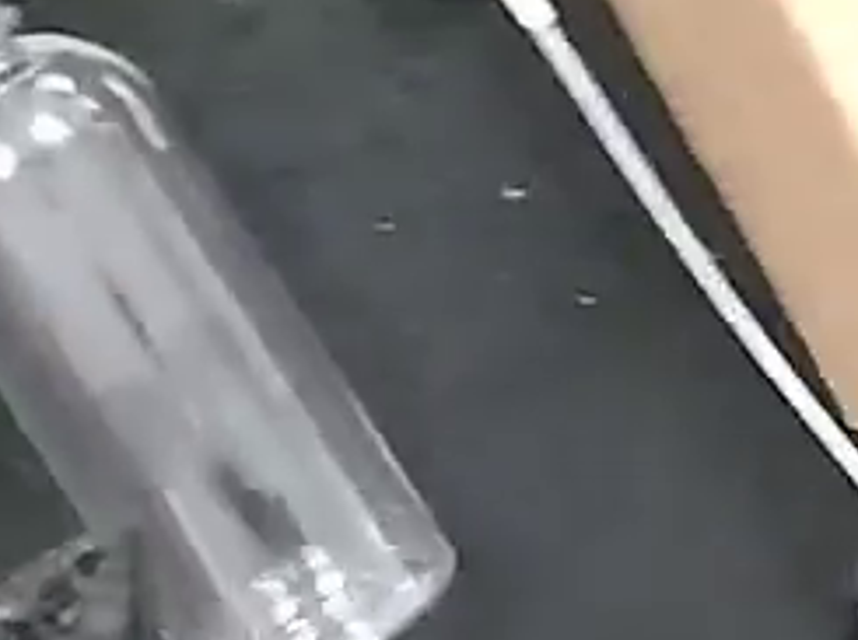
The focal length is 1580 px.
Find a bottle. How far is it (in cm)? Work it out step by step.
Pixel: (145, 358)
Edge pixels: (4, 398), (249, 235)
Span in pixels = sqrt((249 - 4)**2 + (398 - 235)**2) = 294 px
True span ~ 4.1 cm
Distance from the camera = focal length * true span / span in pixels = 1580 * 4.1 / 294 = 22.0 cm
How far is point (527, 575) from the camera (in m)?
0.25
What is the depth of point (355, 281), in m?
0.25
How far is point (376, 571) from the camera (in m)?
0.21
